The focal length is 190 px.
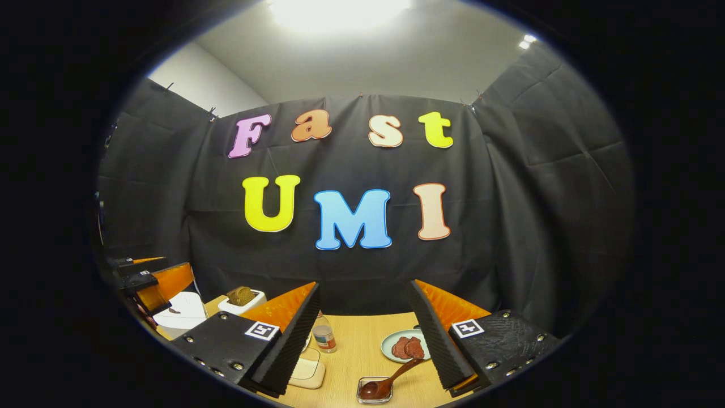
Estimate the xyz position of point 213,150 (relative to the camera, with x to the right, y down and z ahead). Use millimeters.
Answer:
(-894, -387, 754)

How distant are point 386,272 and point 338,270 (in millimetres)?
215

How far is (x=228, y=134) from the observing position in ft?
2.595

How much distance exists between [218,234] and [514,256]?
4.992 feet

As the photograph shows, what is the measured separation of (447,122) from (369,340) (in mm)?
1319

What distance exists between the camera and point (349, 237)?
31.84 inches

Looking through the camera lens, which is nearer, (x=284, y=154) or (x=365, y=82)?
(x=284, y=154)

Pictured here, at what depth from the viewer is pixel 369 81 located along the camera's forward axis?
68.66 inches

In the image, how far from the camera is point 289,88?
1763 mm

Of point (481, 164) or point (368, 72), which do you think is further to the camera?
point (368, 72)

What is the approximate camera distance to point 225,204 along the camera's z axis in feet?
2.593

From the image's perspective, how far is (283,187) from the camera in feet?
2.743

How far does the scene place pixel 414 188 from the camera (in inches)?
33.34

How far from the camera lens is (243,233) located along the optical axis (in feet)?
2.600

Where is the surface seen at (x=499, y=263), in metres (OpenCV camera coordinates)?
(0.690, 0.319, 0.686)

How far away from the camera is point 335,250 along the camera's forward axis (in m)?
0.800

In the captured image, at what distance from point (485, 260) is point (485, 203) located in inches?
13.27

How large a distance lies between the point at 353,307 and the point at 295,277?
0.322 metres

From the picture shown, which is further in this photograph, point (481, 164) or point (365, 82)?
point (365, 82)

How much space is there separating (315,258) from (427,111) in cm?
115.7

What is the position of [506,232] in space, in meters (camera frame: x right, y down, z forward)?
(0.700, 0.139, 0.677)
